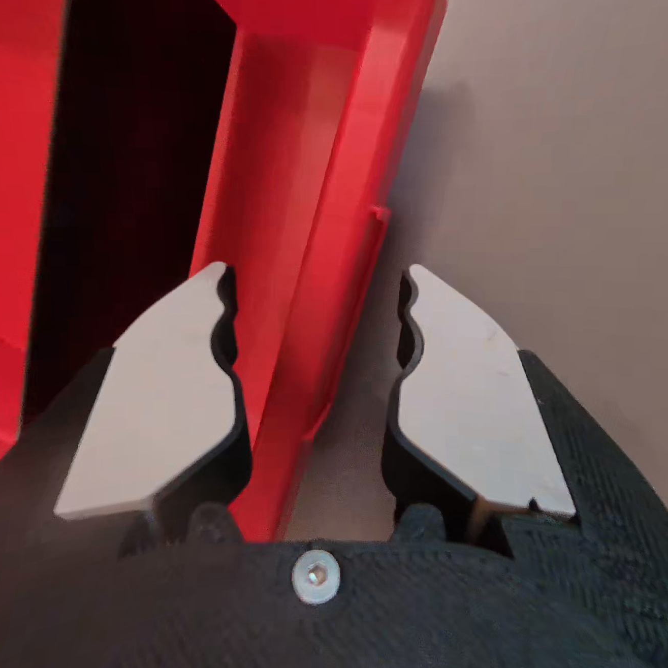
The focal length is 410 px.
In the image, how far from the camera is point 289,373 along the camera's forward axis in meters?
0.133

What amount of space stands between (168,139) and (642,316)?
0.177 m

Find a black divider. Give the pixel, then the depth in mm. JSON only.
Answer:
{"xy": [137, 125], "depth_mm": 121}

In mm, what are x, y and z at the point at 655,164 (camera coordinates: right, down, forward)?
(105, -57, 134)

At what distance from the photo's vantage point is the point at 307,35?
0.139m

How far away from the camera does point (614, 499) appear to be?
0.221 ft

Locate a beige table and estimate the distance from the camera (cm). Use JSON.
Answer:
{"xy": [623, 20], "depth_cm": 12.6}

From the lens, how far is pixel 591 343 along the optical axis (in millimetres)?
154

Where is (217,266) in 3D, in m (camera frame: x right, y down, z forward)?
(-0.035, -0.021, 0.119)

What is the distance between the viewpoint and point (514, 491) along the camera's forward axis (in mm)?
68

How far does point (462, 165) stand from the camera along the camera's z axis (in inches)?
5.87

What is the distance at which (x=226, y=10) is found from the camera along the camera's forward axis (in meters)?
0.136

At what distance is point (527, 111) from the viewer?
139 millimetres

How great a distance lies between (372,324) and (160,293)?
8.9cm

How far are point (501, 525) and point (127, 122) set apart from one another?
0.454ft
